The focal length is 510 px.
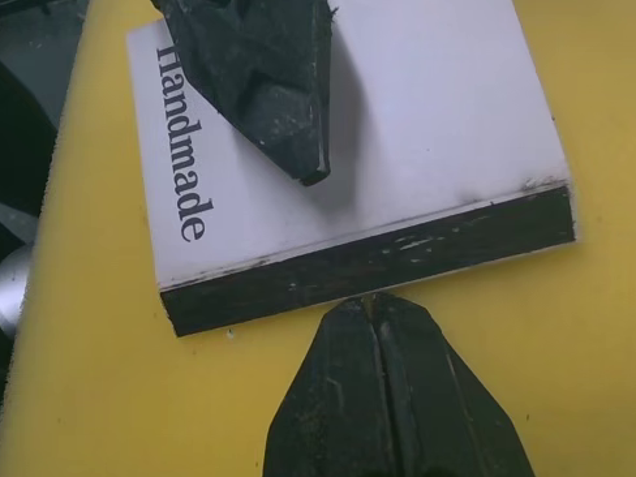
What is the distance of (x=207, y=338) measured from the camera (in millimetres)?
107

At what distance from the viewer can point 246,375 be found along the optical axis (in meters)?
0.101

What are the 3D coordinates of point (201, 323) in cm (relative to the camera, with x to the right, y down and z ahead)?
(-2.5, 1.8, 10.7)

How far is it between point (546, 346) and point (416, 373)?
35 millimetres

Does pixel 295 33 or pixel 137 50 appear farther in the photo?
pixel 137 50

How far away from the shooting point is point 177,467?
0.098 metres

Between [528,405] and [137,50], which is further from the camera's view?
[137,50]

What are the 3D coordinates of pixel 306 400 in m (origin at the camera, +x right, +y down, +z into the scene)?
(-0.002, 0.022, 0.068)

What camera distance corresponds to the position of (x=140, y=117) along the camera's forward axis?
0.121 m

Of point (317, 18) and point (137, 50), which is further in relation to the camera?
point (137, 50)

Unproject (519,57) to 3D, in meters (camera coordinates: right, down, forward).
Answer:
(0.040, -0.035, 0.100)

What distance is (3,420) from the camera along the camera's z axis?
0.383 feet

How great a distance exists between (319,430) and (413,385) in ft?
0.046

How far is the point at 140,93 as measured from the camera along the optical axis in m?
0.124

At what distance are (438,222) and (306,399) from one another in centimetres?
4.4

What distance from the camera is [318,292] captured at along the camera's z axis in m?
0.102

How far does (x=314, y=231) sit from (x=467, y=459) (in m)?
0.052

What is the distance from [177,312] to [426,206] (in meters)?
0.056

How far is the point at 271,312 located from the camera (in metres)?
0.106

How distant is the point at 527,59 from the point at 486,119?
0.59 inches

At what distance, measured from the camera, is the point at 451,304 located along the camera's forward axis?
0.096 m
